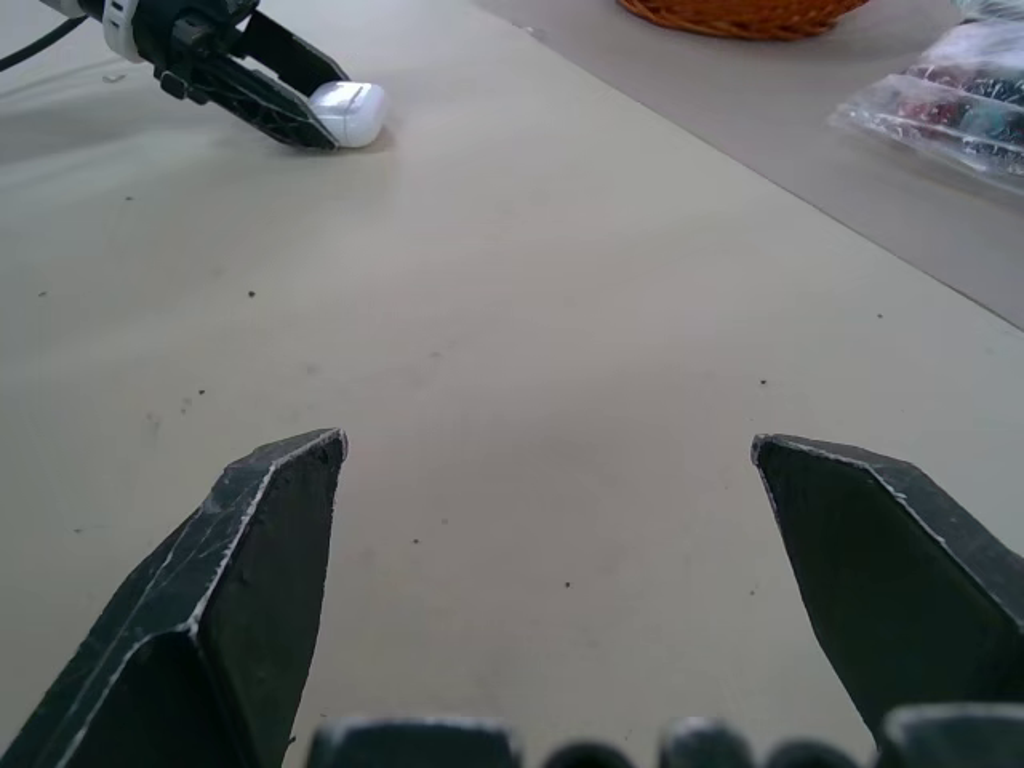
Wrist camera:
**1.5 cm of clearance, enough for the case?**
No

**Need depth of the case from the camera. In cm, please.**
33.5 cm

